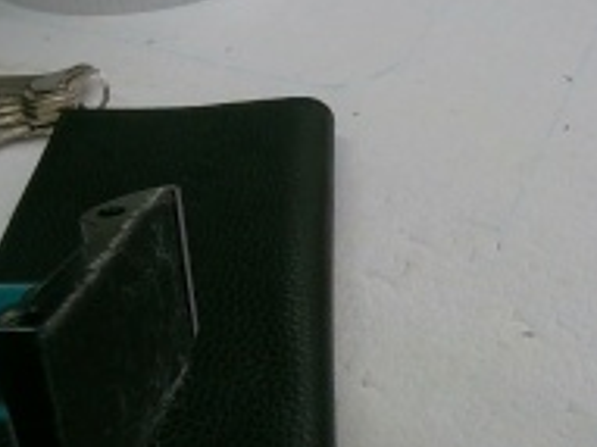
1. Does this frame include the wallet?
yes
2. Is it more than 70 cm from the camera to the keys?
no
